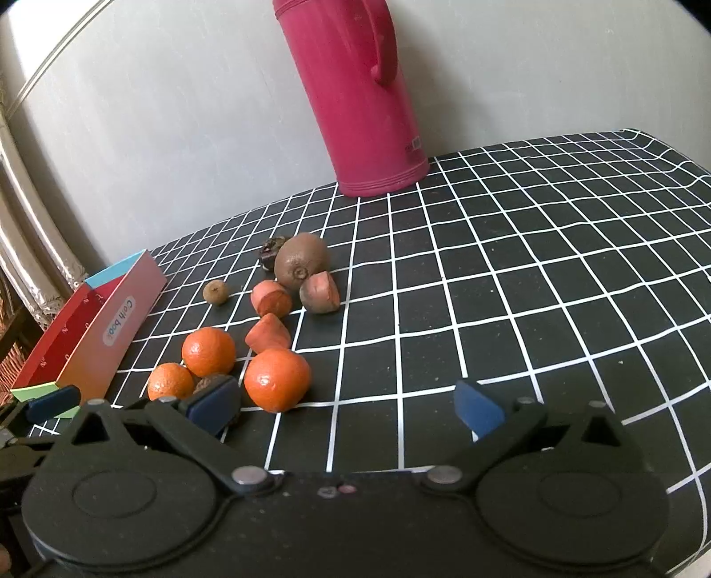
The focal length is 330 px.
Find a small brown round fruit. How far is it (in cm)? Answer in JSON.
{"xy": [216, 291], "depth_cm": 31.6}
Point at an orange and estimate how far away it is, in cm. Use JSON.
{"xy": [277, 378], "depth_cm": 18.2}
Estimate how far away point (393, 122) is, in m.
0.358
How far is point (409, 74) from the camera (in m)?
0.406
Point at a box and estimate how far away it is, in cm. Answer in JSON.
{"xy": [85, 344], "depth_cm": 25.8}
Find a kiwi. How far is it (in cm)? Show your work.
Pixel: (302, 258)
Edge pixels: (276, 276), (325, 243)
Span in the image = sqrt((325 - 276)**2 + (276 - 243)**2) = 59 px
True span ~ 5.0 cm
Distance from the camera = focal length * true span / span in the image = 330 * 5.0 / 59 = 28.0 cm
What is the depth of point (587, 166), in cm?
31.8
